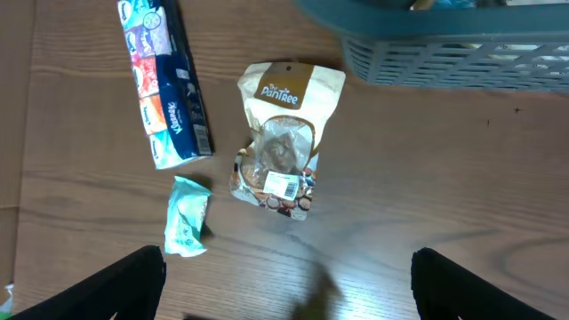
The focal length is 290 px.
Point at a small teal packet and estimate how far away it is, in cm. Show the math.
Position in the image: (187, 226)
Endpoints: (183, 256), (190, 180)
Size in the image = √((190 − 183)² + (256 − 180)²) = 76 px
Actual size ≈ 11.6 cm
Distance = focal length × actual size / size in the image = 290 × 11.6 / 76 = 44.3 cm
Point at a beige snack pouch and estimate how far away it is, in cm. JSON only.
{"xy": [283, 133], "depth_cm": 42.0}
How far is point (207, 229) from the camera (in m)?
0.466
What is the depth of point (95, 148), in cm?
50.4
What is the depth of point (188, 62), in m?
0.457
